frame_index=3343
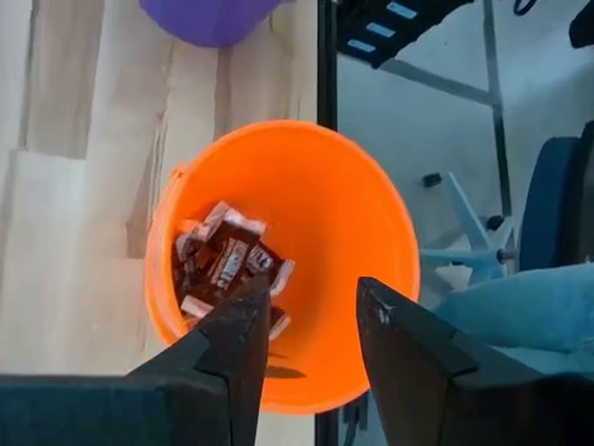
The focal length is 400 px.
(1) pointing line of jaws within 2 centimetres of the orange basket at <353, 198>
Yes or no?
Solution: No
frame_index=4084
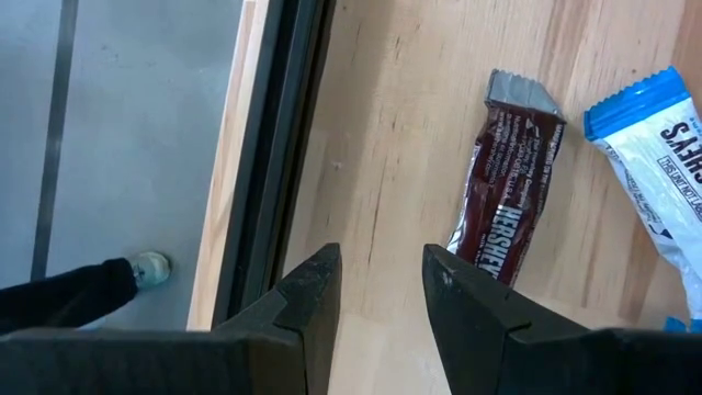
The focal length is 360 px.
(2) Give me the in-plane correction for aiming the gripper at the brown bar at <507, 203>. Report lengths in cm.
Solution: 4.4 to the right / 1.2 up
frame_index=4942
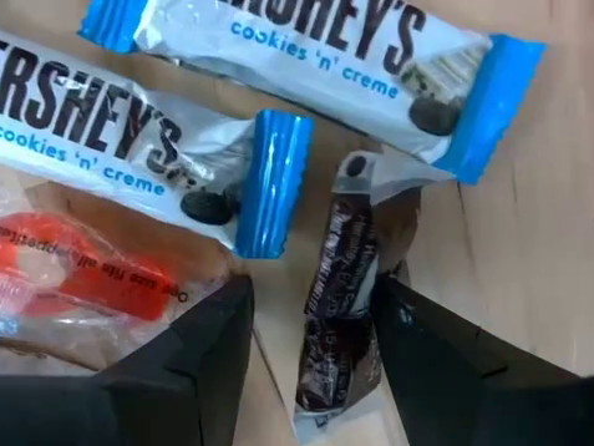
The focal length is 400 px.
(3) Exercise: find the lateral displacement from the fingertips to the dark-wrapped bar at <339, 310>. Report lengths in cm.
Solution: 0.3 to the right
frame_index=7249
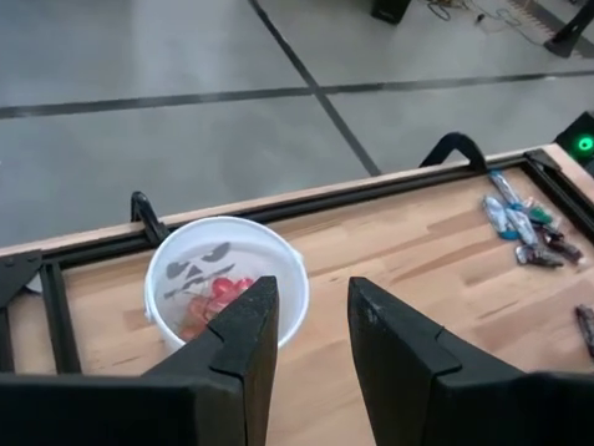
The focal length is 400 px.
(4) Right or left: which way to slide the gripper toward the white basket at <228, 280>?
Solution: left
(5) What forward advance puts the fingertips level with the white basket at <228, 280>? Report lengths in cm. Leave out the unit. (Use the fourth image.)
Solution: 30.3
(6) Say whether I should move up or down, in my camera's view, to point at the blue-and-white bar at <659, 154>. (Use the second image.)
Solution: up
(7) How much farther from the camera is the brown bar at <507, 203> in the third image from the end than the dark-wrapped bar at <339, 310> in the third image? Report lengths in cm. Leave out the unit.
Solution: 3.3
